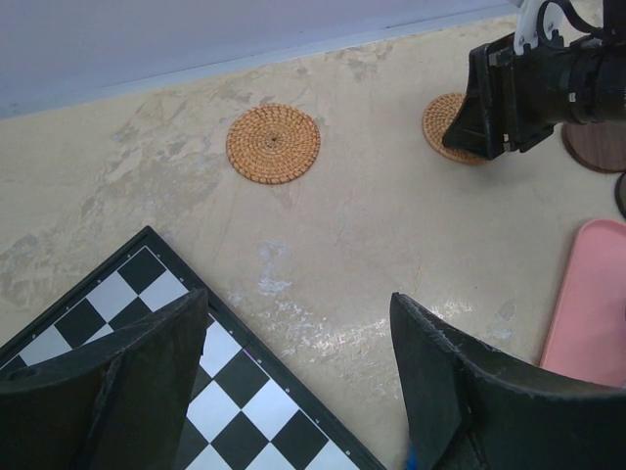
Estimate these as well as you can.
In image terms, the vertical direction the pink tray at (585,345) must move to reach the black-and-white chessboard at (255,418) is down.
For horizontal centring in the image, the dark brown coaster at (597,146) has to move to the left.
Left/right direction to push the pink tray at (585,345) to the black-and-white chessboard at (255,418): left.
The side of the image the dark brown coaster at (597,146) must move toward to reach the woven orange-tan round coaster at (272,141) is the left.
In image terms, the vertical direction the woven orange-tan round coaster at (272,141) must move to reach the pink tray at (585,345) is down.
